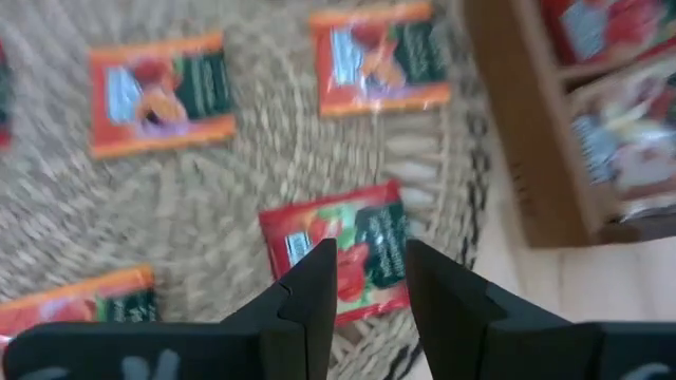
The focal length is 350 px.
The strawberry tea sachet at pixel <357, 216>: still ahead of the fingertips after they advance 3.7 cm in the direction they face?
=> yes
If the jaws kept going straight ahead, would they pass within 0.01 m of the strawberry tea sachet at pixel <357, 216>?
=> no
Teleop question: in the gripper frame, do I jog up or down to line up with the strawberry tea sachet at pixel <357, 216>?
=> down
